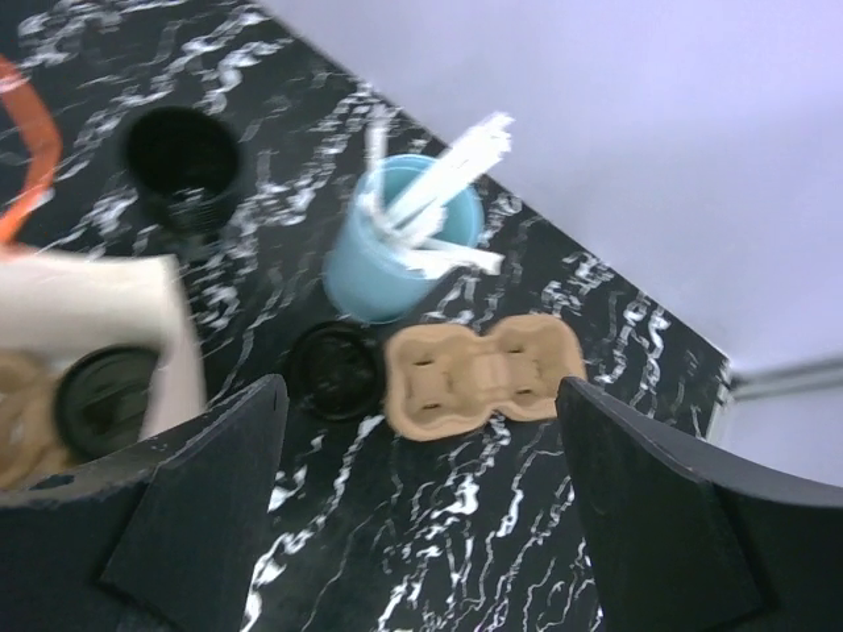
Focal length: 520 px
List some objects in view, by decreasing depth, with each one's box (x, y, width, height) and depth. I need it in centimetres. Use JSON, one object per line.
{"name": "tan plastic tray", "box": [386, 315, 200, 126], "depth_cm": 52.9}
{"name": "black round lid", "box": [283, 321, 103, 102], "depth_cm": 45.8}
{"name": "light blue cup", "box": [324, 154, 159, 170], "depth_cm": 45.5}
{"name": "black cup", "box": [125, 107, 119, 151], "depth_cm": 44.9}
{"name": "tan plastic tray", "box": [0, 350, 74, 140], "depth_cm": 38.3}
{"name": "white plastic stick", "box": [422, 238, 82, 37], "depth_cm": 36.8}
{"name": "white plastic stick", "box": [398, 250, 100, 29], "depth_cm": 35.2}
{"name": "black round lid", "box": [54, 346, 104, 114], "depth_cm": 33.0}

